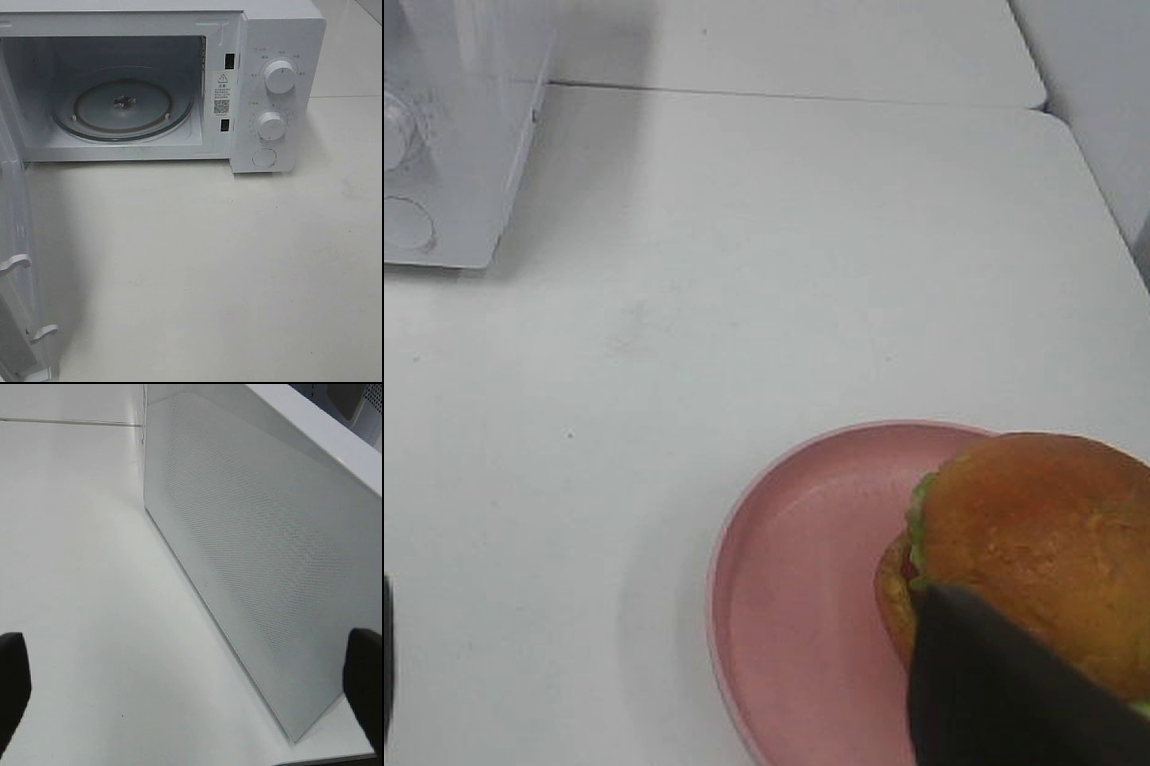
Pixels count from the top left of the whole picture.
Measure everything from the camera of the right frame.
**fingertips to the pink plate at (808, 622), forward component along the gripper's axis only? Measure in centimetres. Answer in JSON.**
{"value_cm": 21.4}

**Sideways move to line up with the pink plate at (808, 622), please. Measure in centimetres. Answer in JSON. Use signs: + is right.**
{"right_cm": 6.4}

